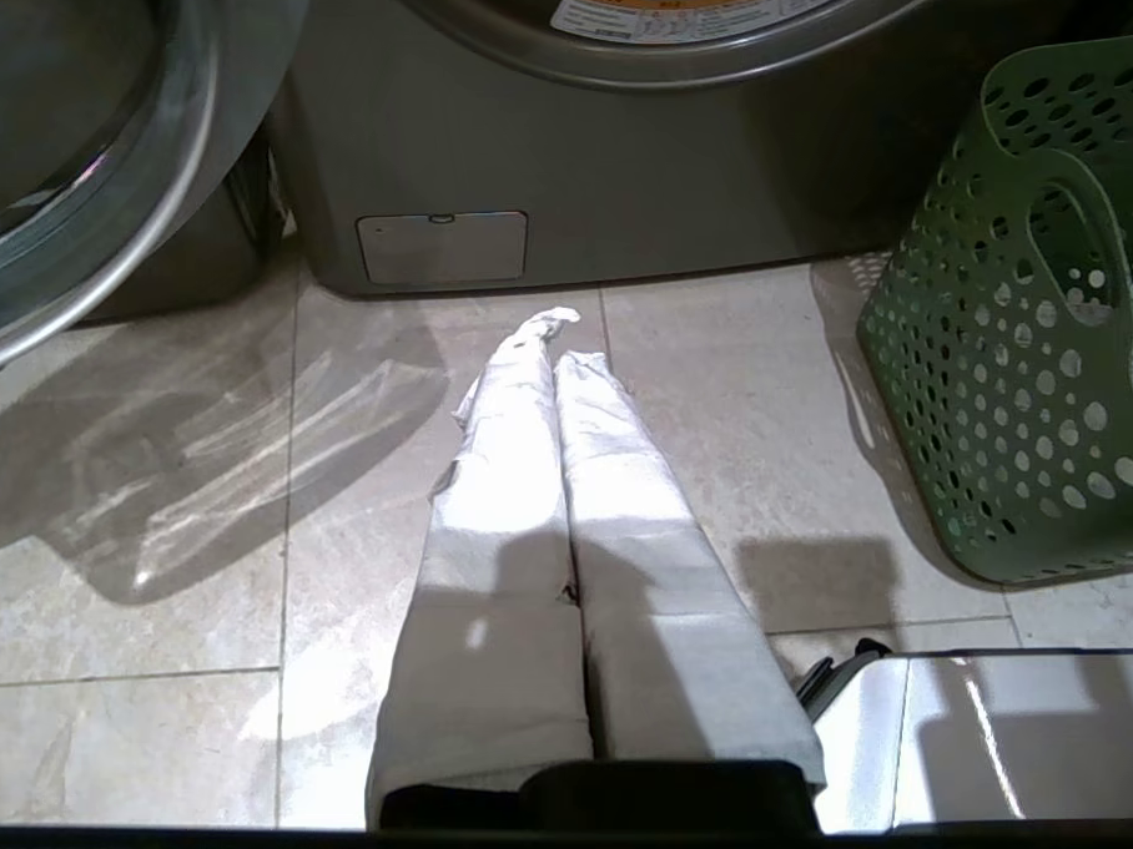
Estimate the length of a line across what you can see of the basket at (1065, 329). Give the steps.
Real span ≈ 43.5 cm
Edges: (1065, 44), (1065, 581)
Apparent span = 581 - 44 = 537 px
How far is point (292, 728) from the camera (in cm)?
71.0
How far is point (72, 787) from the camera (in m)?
0.690
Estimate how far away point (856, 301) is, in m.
0.898
